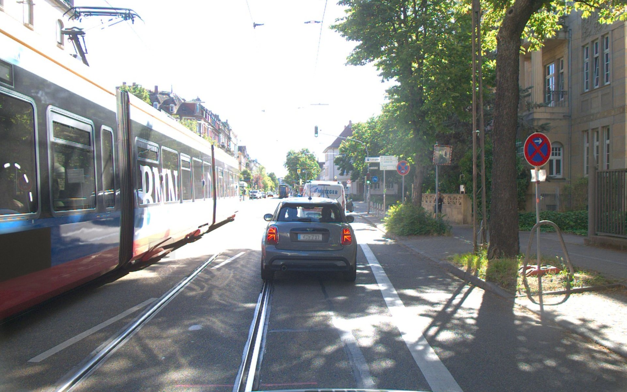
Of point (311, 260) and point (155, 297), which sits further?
point (311, 260)

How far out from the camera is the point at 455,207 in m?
27.1

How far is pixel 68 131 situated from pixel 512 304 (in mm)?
6684

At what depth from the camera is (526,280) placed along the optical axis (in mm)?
9242

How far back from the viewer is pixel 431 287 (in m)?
9.07

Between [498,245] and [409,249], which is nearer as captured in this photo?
[498,245]

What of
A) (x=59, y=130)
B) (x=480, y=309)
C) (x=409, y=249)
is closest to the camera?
(x=59, y=130)

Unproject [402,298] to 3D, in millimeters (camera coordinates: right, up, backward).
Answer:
(1273, -1521, -8008)

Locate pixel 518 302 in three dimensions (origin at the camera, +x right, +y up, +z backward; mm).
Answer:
(3101, -1625, -8187)

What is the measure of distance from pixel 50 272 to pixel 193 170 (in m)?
9.82

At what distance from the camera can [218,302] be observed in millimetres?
7374

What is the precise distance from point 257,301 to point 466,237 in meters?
12.4

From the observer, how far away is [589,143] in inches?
1006

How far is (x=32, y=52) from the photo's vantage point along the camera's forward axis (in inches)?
233

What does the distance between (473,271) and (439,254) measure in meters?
3.38

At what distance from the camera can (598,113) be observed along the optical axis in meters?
24.8

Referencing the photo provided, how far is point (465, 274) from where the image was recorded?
10.7m

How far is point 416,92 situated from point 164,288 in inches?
548

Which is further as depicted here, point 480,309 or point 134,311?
point 480,309

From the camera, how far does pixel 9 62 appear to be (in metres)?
5.39

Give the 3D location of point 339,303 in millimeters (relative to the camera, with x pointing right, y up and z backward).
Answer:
(324, -1655, -8262)

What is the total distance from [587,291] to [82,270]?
777 centimetres

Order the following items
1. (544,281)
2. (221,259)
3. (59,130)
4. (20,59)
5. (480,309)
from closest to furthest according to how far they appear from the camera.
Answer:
(20,59) < (59,130) < (480,309) < (544,281) < (221,259)
